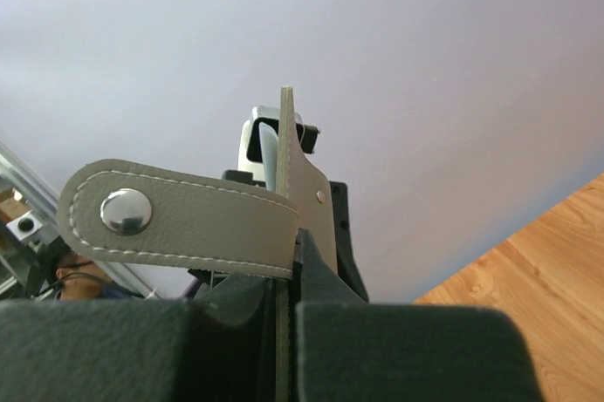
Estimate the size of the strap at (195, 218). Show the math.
Physical size ≈ 5.3 cm
Edge pixels: (58, 205), (297, 229)
Size in pixels = √((297 − 58)² + (229 − 205)²) = 240 px
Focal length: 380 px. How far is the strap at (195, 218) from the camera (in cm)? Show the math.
Distance from the camera = focal length × physical size / size in pixels = 380 × 5.3 / 240 = 8.4 cm
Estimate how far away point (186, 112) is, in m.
0.65
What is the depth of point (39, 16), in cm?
60.0
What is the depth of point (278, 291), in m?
0.09
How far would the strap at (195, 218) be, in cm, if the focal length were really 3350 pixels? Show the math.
Distance from the camera = focal length × physical size / size in pixels = 3350 × 5.3 / 240 = 74.0 cm
